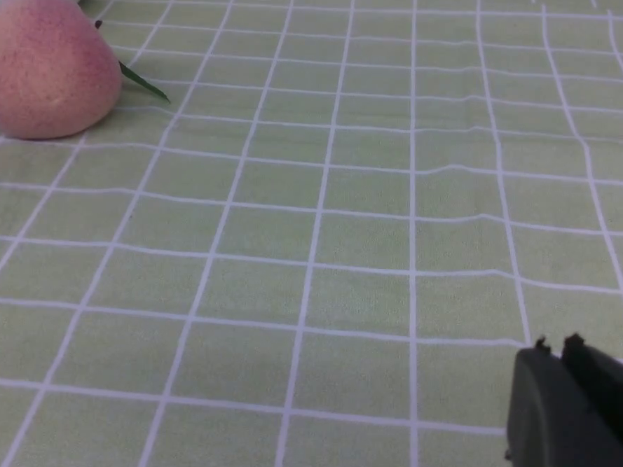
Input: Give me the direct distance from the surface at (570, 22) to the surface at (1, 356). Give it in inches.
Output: 17.6 in.
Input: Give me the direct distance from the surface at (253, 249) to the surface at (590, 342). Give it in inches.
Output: 6.1 in.
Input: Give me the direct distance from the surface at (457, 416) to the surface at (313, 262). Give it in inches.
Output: 3.9 in.
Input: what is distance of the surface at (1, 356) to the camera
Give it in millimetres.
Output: 260 mm.
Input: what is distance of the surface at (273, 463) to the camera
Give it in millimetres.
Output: 228 mm.
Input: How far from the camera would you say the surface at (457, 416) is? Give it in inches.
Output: 9.5 in.
